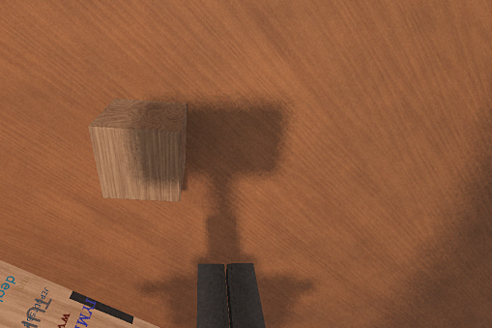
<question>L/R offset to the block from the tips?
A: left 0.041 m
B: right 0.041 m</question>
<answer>A</answer>
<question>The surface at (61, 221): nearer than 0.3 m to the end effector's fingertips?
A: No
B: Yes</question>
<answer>B</answer>
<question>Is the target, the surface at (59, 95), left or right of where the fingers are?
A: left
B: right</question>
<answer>A</answer>
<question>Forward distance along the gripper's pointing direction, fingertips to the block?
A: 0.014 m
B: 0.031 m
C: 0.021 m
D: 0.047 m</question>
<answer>D</answer>
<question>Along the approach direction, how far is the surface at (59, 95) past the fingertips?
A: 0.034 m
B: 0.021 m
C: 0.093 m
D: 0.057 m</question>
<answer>C</answer>
